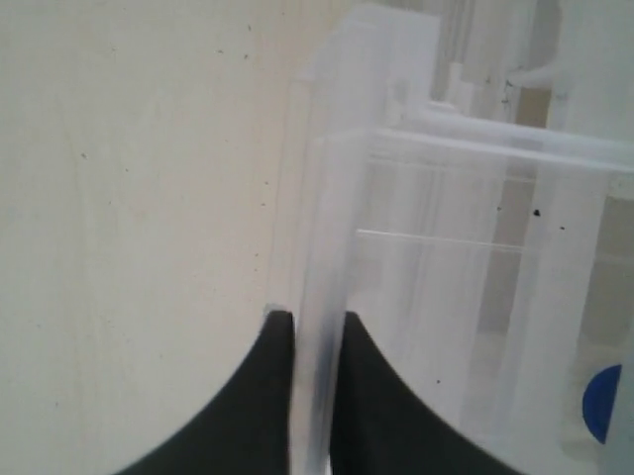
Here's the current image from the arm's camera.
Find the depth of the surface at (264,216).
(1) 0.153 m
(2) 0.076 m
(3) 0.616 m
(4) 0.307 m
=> (4) 0.307 m
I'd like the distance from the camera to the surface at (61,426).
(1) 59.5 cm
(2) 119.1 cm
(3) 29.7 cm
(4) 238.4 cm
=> (3) 29.7 cm
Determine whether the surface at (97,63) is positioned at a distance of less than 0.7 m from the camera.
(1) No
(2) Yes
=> (2) Yes
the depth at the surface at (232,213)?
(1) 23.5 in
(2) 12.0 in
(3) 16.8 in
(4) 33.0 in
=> (2) 12.0 in
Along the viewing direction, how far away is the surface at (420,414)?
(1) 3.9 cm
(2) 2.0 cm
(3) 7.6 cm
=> (3) 7.6 cm
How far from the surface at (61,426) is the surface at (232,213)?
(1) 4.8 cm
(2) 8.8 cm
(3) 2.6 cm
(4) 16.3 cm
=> (4) 16.3 cm
